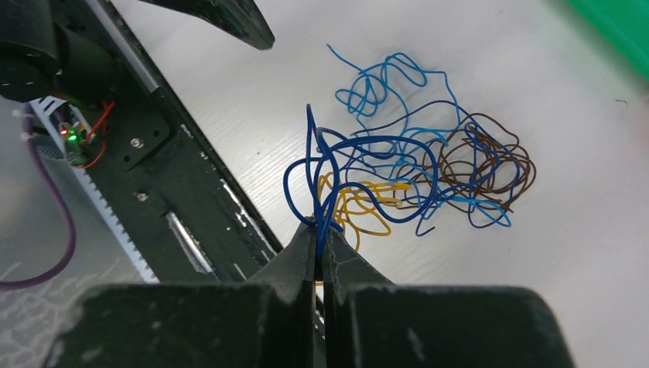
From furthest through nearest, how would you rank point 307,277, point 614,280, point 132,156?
point 132,156
point 614,280
point 307,277

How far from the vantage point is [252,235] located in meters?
0.32

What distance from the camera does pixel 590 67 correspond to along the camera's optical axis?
0.916 feet

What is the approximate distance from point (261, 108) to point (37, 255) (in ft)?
0.94

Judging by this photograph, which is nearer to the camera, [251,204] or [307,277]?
[307,277]

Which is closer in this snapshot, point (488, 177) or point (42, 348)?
point (488, 177)

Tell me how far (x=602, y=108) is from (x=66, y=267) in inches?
20.77

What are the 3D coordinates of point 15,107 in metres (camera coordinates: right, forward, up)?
(-0.337, 0.359, 0.083)

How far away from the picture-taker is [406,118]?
0.30 m

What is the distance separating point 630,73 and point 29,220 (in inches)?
23.07

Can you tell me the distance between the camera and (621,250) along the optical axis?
0.895ft

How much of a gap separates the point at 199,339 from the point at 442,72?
0.31 m

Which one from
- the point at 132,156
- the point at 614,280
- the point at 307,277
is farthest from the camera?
the point at 132,156

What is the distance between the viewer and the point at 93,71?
301 mm

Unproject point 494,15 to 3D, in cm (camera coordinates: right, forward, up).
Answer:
(14.9, 29.1, 14.7)

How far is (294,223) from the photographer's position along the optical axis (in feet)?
1.03

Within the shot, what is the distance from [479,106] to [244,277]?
10.42 inches

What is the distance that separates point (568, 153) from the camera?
0.919ft

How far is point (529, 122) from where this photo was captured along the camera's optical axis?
0.28 meters

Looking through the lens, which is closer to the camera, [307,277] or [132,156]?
[307,277]

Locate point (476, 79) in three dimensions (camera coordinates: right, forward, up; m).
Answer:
(0.133, 0.292, 0.091)

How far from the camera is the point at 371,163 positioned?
0.30m

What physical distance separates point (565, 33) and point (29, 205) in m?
0.55
